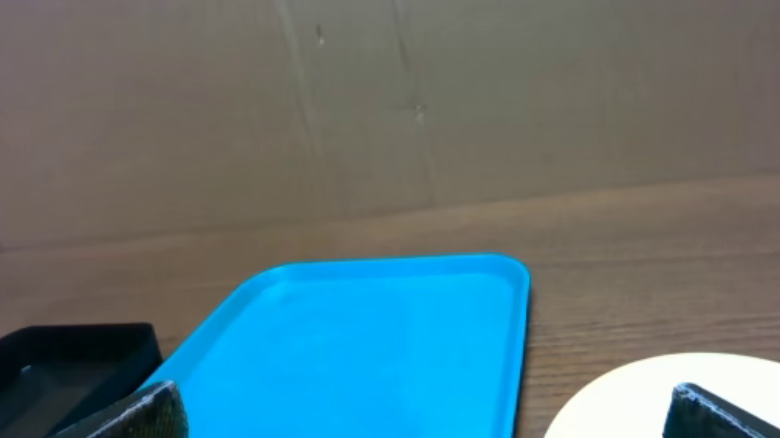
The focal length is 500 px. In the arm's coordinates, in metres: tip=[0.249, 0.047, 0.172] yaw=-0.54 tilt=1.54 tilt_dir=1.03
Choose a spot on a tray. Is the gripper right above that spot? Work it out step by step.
Tray: at (345, 372)
Going straight down, the gripper lands: below the picture
Offset right in the picture ≈ -0.100 m
Offset up in the picture ≈ 0.228 m
Picture right, in the arm's axes = (cos(yaw), sin(yaw)) = (cos(-0.54), sin(-0.54)) = (0.858, -0.514)
Picture up, in the arm's axes = (-sin(yaw), cos(yaw)) = (0.514, 0.858)
Move = offset right · picture right + offset up · picture up = -0.100 · (0.858, -0.514) + 0.228 · (0.514, 0.858) = (0.031, 0.247) m
Target = tip + move = (0.249, 0.047) + (0.031, 0.247) = (0.280, 0.294) m
Distance to move = √(0.031² + 0.247²) = 0.249 m
Lined up (within 0.02 m)? 0.249 ≥ 0.02, so no
